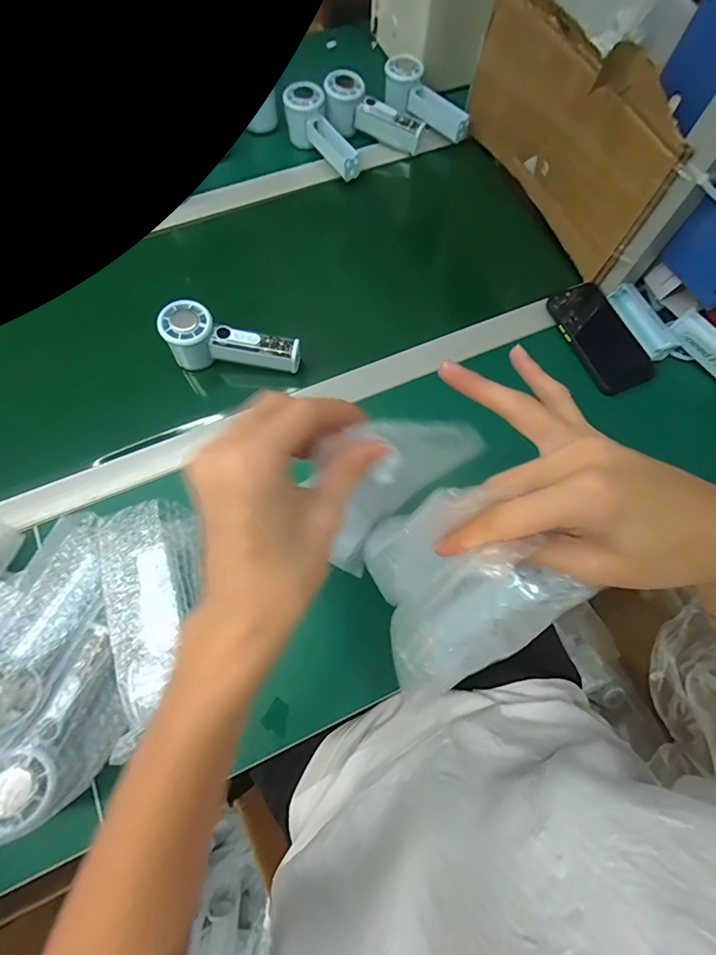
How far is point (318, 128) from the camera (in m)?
0.61
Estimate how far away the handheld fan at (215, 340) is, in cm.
51.7
